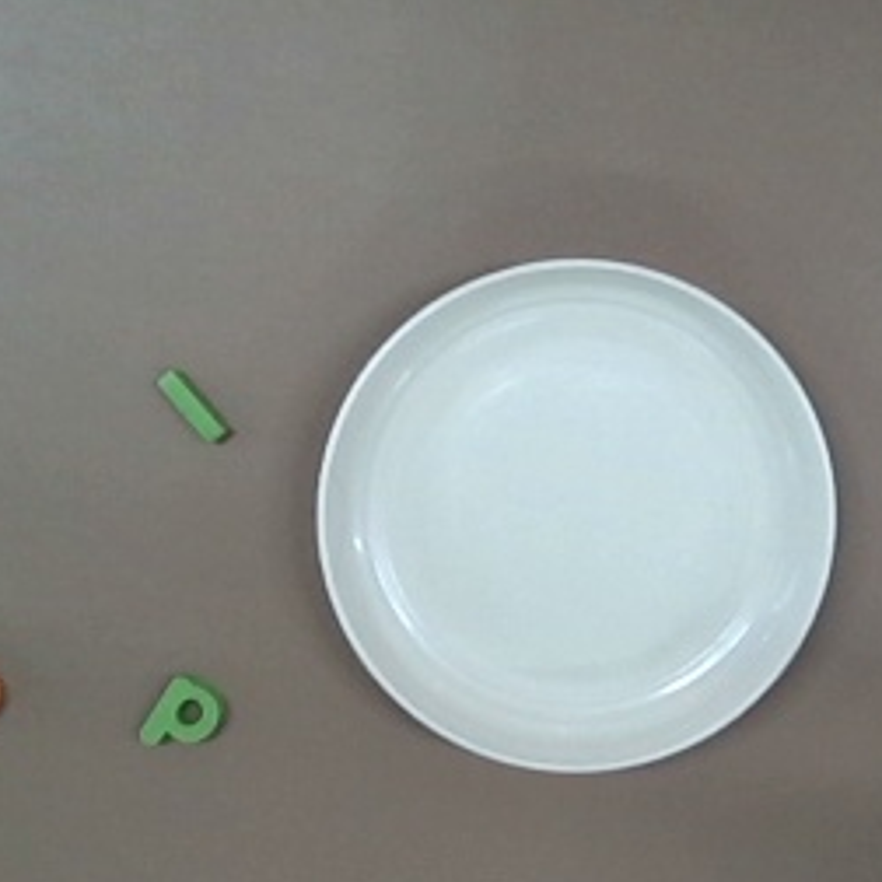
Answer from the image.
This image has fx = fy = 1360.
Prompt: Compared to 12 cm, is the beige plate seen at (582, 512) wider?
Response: yep

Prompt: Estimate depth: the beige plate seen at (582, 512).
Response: The depth is 53.9 cm.

